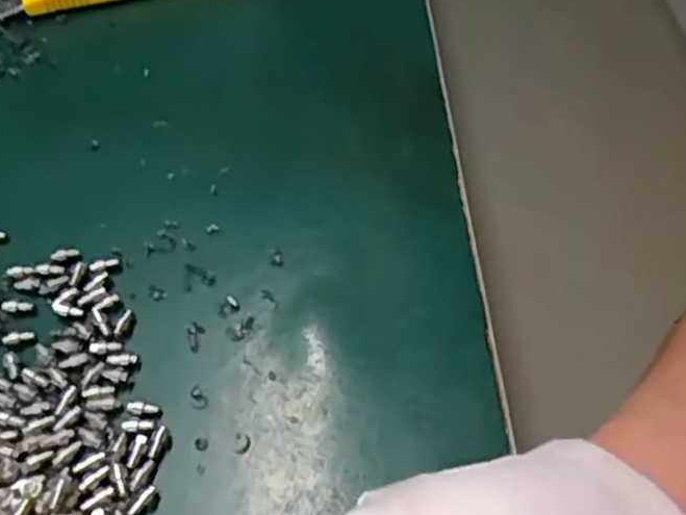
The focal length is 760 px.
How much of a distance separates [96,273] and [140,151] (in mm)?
65

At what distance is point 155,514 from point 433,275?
122 millimetres

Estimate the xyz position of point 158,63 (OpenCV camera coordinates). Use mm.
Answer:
(-85, -90, 358)

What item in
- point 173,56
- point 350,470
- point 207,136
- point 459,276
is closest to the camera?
point 350,470

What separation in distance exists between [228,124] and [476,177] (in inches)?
31.33

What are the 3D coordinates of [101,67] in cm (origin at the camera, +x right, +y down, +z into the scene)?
(-10.9, -8.7, 35.4)

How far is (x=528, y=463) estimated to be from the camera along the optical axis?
21.1cm

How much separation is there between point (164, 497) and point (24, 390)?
0.060 m

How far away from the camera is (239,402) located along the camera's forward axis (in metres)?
0.255

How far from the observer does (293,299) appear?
0.908 ft

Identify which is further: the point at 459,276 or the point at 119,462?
the point at 459,276

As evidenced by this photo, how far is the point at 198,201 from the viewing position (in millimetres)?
308

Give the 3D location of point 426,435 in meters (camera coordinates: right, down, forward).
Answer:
(0.027, 0.056, 0.245)

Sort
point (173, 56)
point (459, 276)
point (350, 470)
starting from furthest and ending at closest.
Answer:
point (173, 56) → point (459, 276) → point (350, 470)

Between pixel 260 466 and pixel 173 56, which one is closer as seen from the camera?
pixel 260 466

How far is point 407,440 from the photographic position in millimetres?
244

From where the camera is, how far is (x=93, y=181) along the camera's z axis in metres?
0.319

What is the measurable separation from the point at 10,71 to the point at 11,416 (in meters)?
0.178

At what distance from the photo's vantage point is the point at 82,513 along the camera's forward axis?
0.233 metres

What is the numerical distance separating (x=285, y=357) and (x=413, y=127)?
0.398 feet

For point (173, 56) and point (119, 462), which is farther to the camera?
point (173, 56)

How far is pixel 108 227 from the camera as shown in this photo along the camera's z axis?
0.303m

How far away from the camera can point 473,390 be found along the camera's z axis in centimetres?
25.4
